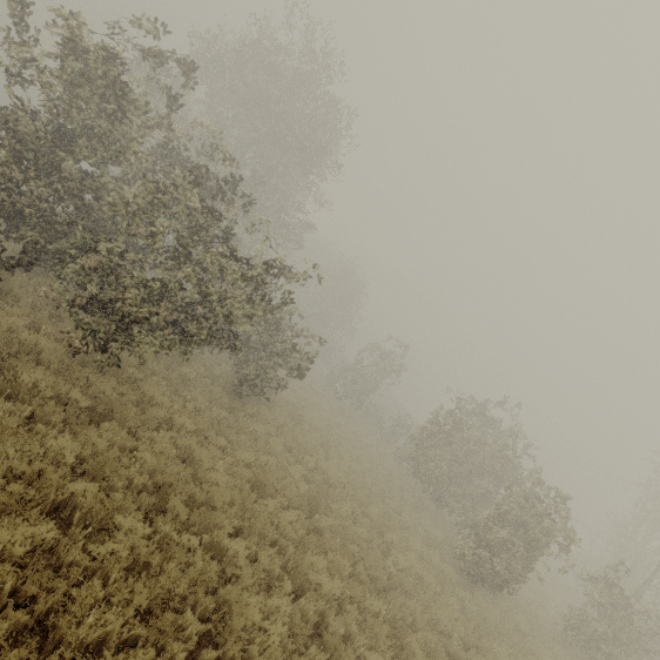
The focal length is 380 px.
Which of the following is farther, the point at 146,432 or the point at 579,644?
the point at 579,644

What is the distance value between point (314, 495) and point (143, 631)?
6.53 m

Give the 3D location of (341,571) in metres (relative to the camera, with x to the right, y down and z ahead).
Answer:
(0.25, 5.28, 8.06)

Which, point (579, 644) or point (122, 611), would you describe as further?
point (579, 644)

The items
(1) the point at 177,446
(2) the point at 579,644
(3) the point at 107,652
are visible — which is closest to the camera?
(3) the point at 107,652

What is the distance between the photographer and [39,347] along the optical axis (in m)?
8.14

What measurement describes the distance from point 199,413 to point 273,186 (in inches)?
763

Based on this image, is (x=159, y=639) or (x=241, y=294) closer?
(x=159, y=639)

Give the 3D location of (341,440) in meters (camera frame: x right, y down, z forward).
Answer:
(0.61, 5.91, 19.71)

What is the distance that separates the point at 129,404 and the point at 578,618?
17792 mm

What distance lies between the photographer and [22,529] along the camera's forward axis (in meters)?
4.07

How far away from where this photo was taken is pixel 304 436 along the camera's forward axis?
51.7 feet

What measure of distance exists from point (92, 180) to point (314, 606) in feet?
36.8

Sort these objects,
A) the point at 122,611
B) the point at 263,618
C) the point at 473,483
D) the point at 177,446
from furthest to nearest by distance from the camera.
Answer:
the point at 473,483 > the point at 177,446 > the point at 263,618 > the point at 122,611

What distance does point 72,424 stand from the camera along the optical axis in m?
7.40

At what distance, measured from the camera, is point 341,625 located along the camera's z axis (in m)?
6.63

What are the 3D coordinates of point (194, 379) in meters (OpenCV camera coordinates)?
(-4.53, 1.70, 12.64)

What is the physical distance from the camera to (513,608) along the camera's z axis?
13752mm

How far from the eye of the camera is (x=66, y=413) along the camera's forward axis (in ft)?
24.4

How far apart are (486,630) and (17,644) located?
11039 mm

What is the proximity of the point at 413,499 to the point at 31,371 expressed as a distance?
1615cm

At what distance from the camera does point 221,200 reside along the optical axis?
9.93 m

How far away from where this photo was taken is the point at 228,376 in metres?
15.6
